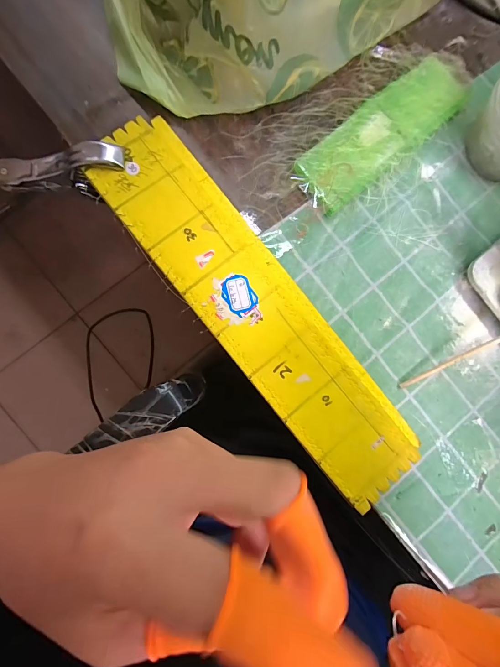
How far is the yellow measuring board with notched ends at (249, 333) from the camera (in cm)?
26.1
